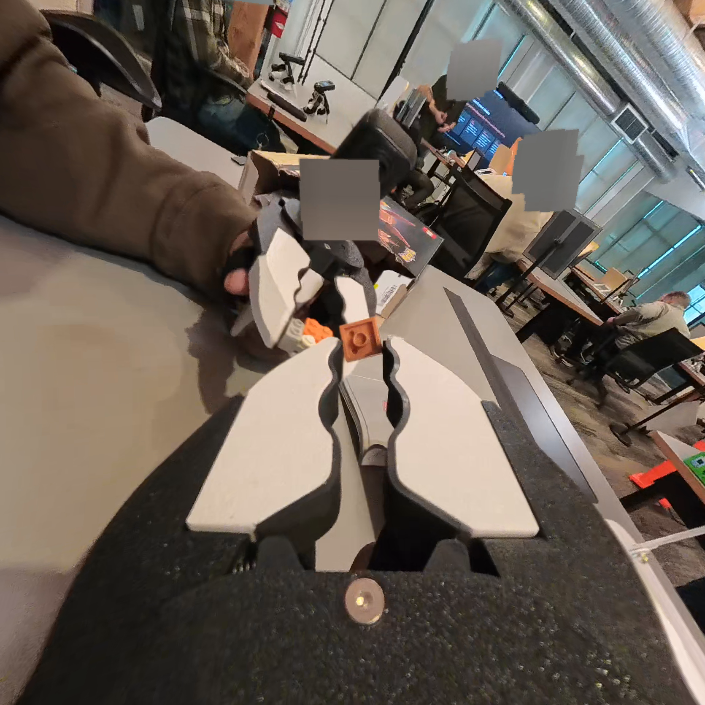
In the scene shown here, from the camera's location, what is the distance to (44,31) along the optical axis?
0.278 meters

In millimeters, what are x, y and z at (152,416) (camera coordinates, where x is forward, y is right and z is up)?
(224, -129, -42)

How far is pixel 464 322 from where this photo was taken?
25.12 inches

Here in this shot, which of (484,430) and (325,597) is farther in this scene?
(484,430)

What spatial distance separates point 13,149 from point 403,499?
1.144ft

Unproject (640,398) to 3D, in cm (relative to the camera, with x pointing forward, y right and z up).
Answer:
(475.7, 419.6, -67.3)

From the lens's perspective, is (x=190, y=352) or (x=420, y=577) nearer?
(x=420, y=577)

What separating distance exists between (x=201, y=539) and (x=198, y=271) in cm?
28.8

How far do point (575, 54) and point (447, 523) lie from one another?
7.358 m

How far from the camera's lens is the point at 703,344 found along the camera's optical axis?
3308 mm

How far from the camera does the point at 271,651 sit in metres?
0.044

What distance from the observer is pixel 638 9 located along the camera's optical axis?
349.5cm

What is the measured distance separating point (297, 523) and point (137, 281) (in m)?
0.302

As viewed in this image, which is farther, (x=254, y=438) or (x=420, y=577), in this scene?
(x=254, y=438)

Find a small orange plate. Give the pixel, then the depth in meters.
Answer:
[360, 343], 0.145 meters

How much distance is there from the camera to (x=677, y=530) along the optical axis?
7.992ft

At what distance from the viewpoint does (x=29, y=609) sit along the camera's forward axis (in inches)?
5.62

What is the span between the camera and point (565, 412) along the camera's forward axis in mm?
2899
